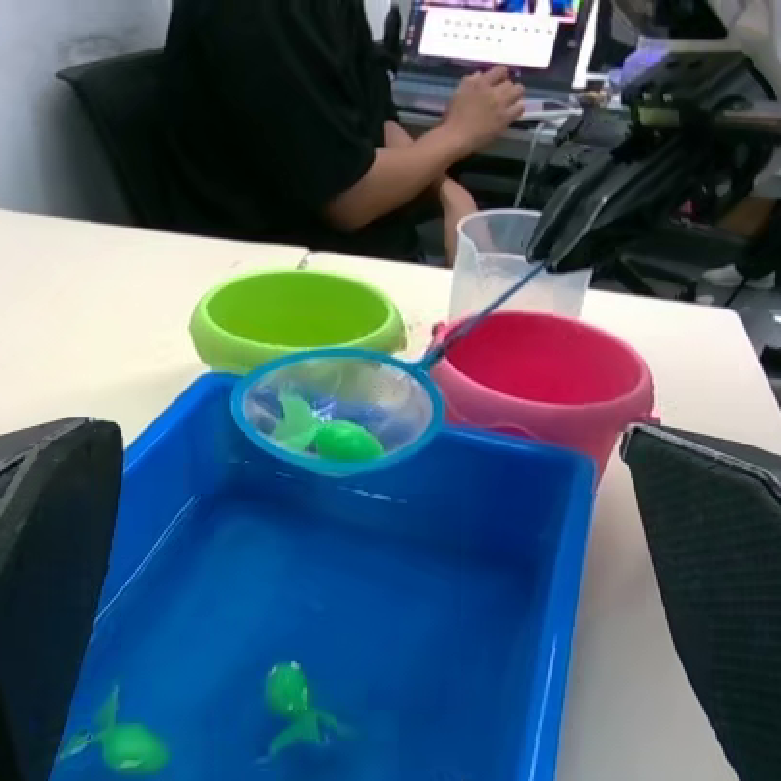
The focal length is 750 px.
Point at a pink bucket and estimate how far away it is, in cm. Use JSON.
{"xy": [544, 377], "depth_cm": 37.3}
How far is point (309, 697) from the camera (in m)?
0.28
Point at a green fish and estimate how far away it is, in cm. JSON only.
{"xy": [134, 751], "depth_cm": 25.4}
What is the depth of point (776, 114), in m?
0.26
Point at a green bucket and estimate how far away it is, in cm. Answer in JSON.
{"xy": [267, 317], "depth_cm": 44.6}
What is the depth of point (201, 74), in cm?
89.5
